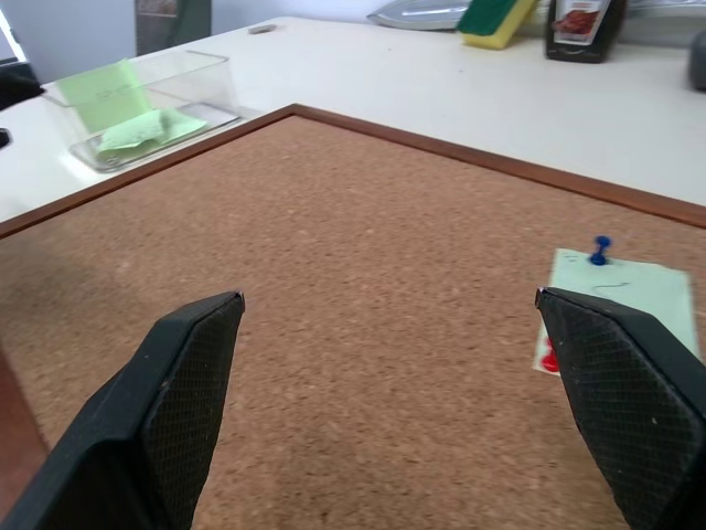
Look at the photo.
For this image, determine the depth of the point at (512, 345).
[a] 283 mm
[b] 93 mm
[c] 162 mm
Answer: c
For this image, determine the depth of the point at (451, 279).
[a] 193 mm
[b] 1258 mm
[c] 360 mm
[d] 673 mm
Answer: a
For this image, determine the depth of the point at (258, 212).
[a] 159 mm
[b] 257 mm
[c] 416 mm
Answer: b
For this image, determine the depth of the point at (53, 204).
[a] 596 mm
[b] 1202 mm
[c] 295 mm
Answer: c
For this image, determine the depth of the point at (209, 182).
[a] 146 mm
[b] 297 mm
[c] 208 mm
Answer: b
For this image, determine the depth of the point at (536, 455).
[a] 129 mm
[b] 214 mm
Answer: a
